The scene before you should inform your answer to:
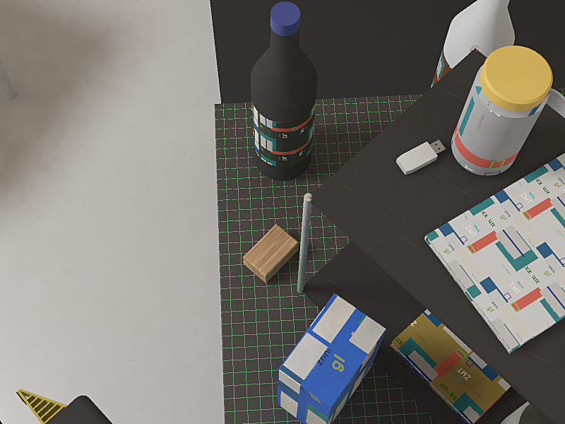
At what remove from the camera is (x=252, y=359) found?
39.55 inches

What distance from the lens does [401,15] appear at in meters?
1.496

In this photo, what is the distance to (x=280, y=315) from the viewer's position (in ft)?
3.370

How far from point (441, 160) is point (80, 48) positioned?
1.328 m

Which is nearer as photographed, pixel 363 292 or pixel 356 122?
pixel 363 292

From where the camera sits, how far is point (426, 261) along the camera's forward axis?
30.33 inches

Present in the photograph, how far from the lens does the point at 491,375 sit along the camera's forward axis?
97.7cm

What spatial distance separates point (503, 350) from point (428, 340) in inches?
10.23

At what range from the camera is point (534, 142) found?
823 millimetres

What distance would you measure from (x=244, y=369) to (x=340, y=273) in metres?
0.167

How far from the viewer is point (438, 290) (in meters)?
0.759

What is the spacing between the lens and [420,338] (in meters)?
0.995

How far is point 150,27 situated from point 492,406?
1.311m

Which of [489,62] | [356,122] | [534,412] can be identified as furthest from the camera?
[356,122]

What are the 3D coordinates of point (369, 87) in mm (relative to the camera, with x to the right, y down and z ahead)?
(176, -252, 1708)

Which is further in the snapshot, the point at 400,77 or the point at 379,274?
the point at 400,77

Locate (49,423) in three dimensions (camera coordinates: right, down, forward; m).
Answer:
(-0.202, 0.183, 0.728)
